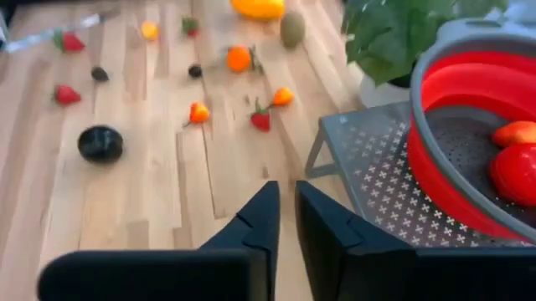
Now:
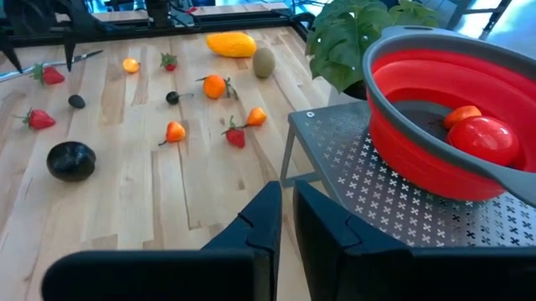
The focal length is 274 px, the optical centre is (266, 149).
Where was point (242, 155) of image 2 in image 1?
[267, 139]
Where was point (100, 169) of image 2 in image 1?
[128, 151]
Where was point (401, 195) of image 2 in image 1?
[433, 223]
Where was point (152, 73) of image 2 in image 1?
[172, 40]
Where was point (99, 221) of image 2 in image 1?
[130, 206]
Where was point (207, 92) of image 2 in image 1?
[231, 66]
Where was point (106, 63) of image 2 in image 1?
[125, 26]
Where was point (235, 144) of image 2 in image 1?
[260, 128]
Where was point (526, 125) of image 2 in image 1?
out of view
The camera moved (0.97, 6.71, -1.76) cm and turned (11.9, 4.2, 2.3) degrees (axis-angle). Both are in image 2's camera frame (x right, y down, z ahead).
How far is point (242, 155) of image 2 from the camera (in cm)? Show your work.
Match in image 1: (267, 139)
Lens distortion: small
With the camera's turn undone = (267, 139) rotated by (-11.9, -4.2, -2.3) degrees = (247, 197)
Disparity in y = 197 - 155 = 42 px
Pixels from centre = 197 - 149 = 48 px
Depth = (focal length · move down - pixels from centre · move ahead) / disparity = (274 · 6.71 - 48 · (-1.76)) / 42 = (1838.54 - (-84.48)) / 42 = 1923.02 / 42 = 45.8 cm
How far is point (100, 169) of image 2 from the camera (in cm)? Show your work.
Match in image 1: (128, 151)
Lens distortion: small
With the camera's turn undone = (128, 151) rotated by (-11.9, -4.2, -2.3) degrees = (99, 217)
Disparity in y = 217 - 169 = 48 px
Pixels from centre = 217 - 149 = 68 px
Depth = (focal length · move down - pixels from centre · move ahead) / disparity = (274 · 6.71 - 68 · (-1.76)) / 48 = (1838.54 - (-119.68)) / 48 = 1958.22 / 48 = 40.8 cm
